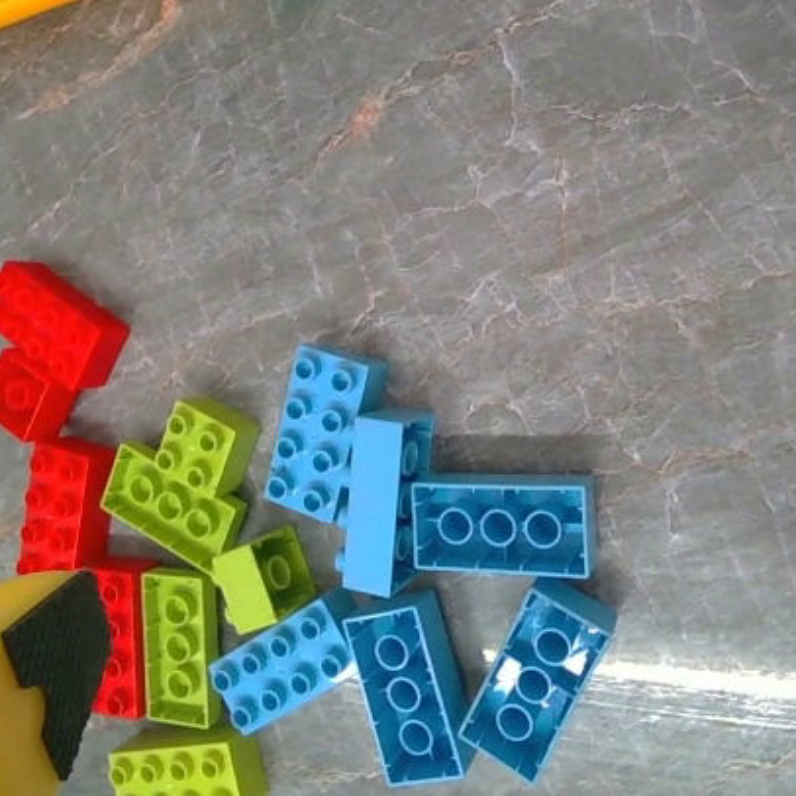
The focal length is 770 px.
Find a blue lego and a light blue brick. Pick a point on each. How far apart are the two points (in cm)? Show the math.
Blue lego: pixel (400, 644), depth ≈ 29.1 cm
Light blue brick: pixel (334, 385), depth ≈ 29.1 cm
Offset in the image plane ≈ 10.2 cm
Depth offset = 29.1 - 29.1 = 0.0 cm
Distance = √(offset in the image plane² + depth offset²) = √(10.2² + 0.0²) = 10.2 cm
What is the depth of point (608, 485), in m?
0.28
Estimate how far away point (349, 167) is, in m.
0.31
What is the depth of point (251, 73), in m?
0.33
